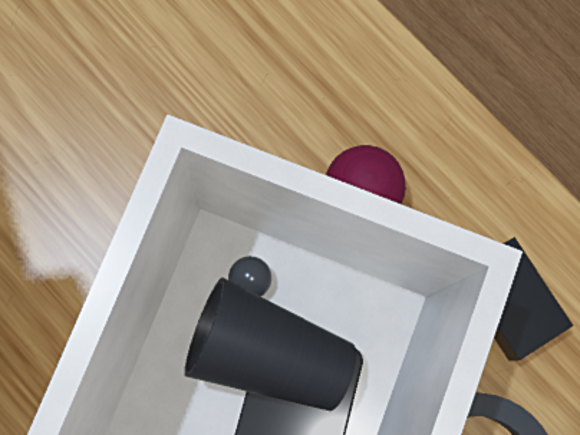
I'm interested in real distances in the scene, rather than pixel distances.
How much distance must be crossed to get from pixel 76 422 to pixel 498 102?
3.184ft

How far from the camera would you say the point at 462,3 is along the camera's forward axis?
1.310 m

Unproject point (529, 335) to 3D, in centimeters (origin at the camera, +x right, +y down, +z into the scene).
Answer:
(16.3, 8.0, 58.4)

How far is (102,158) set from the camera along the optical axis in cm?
62.1

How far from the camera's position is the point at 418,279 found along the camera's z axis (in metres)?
0.555

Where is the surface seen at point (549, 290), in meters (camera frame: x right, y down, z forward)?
(0.178, 0.050, 0.590)

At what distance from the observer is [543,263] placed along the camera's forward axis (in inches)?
24.41

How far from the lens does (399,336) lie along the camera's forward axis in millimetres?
603

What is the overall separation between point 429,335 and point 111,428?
0.741 feet

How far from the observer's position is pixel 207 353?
1.694 ft

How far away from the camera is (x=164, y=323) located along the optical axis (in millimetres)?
598

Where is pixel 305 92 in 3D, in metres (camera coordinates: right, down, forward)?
(0.011, -0.093, 0.637)

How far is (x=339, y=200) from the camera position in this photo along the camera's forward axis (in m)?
0.448

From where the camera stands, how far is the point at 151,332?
596mm
